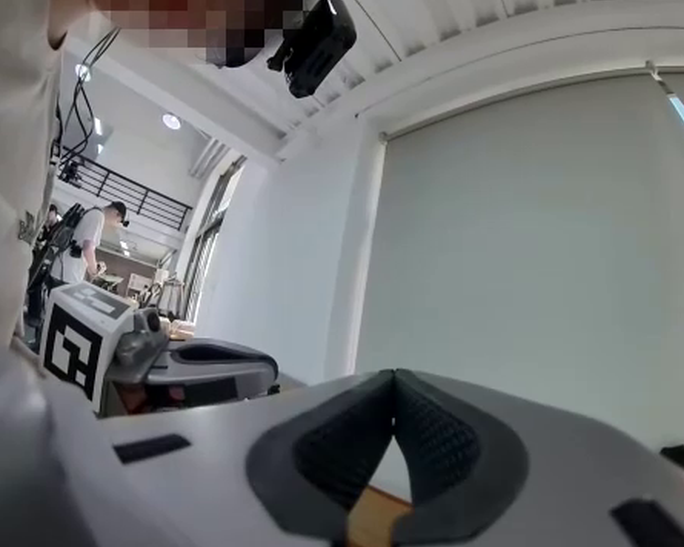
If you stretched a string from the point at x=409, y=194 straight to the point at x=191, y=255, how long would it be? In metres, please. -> 6.56 m.
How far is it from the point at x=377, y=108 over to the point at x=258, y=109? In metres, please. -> 1.26 m.
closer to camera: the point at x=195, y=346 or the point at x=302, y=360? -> The point at x=195, y=346.
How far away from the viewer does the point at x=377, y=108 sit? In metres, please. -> 1.39 m.
